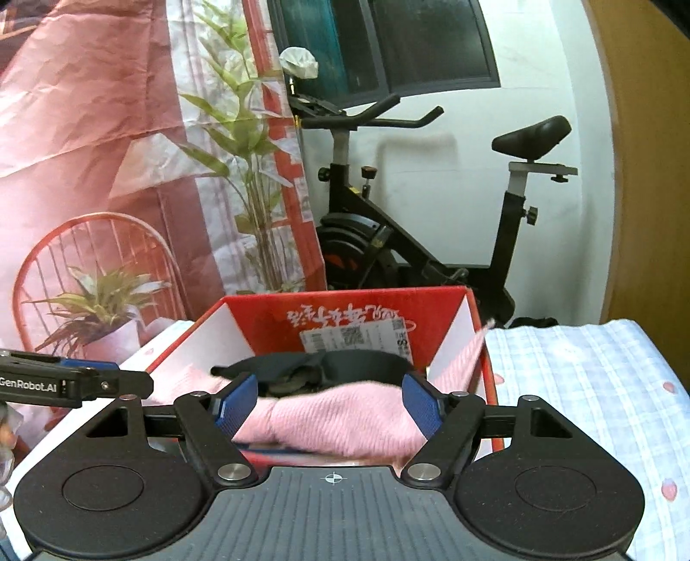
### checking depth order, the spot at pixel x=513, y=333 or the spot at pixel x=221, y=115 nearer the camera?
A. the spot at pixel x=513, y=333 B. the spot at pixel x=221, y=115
A. the spot at pixel x=513, y=333

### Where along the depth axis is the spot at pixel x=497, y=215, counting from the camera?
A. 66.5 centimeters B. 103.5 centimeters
B. 103.5 centimeters

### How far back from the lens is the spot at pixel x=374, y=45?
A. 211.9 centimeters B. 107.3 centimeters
B. 107.3 centimeters

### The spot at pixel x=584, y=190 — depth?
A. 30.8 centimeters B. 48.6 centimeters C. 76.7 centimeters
C. 76.7 centimeters

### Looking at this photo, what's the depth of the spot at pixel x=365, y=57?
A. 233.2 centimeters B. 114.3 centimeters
B. 114.3 centimeters

